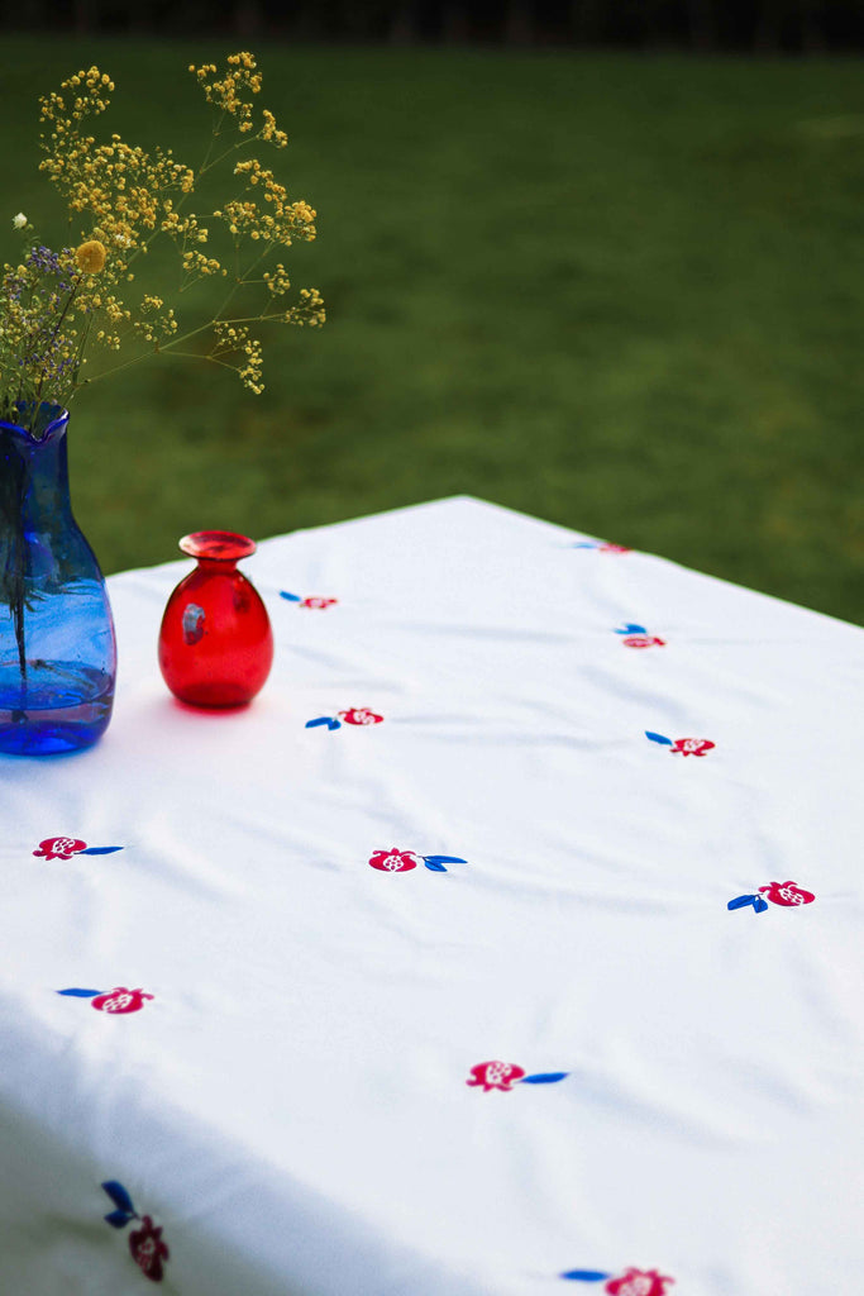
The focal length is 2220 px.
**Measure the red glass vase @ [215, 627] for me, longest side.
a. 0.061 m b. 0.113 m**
b

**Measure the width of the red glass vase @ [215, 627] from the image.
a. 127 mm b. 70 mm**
b

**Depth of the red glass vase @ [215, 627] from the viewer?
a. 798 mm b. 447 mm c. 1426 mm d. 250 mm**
c

